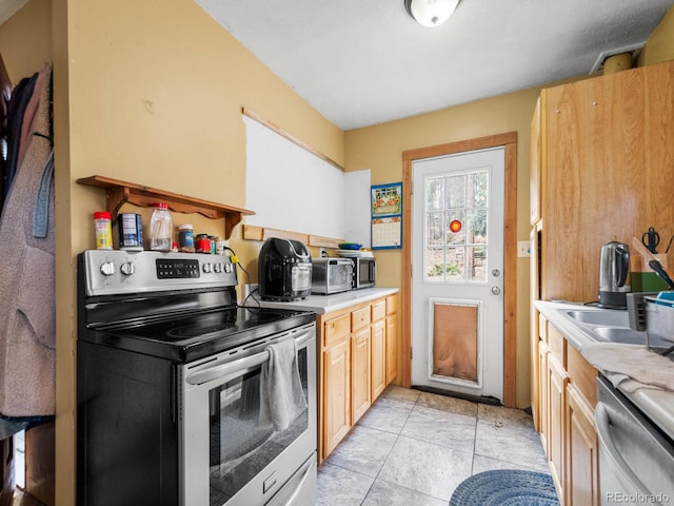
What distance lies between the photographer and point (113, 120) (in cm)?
123

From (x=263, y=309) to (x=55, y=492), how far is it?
1060mm

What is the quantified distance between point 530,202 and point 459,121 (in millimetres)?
889

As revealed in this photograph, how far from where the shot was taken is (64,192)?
111cm

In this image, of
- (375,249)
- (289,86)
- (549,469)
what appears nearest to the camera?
(549,469)

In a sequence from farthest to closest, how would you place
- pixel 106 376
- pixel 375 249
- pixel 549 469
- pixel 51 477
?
pixel 375 249 → pixel 549 469 → pixel 51 477 → pixel 106 376

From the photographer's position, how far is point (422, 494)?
1491 millimetres

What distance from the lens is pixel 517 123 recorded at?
237cm

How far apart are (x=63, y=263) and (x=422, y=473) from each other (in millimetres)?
1930

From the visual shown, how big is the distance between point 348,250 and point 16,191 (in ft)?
6.43

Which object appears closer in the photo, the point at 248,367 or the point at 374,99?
the point at 248,367

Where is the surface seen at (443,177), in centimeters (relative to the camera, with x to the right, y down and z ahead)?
(93, -65, 264)

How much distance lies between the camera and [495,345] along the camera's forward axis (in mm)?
2436

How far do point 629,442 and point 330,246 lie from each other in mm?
2295

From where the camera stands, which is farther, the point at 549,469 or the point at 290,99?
the point at 290,99

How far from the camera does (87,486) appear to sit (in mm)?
1080

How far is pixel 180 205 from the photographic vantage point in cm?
147

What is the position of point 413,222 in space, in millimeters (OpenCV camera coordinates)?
(687, -270, 2740)

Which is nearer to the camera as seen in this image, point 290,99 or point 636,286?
point 636,286

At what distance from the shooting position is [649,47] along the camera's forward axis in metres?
1.77

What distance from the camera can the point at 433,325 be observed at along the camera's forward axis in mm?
2646

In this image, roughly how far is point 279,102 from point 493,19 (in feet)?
4.58

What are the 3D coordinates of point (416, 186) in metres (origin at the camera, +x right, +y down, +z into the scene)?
(0.72, -0.60, 2.74)
